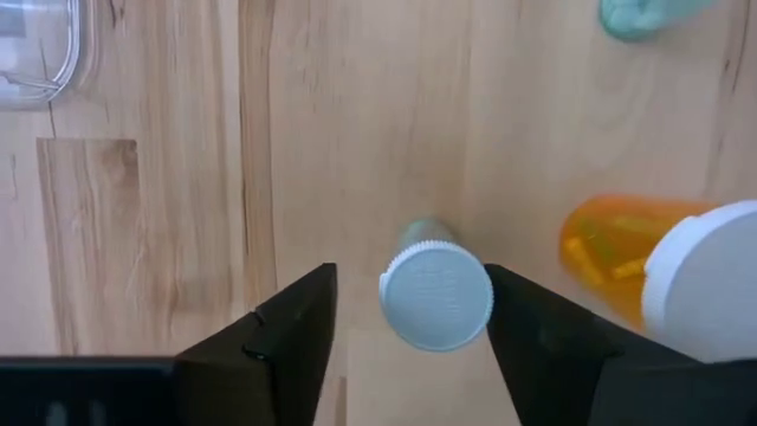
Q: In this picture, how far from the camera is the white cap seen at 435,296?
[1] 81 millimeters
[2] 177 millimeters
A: 1
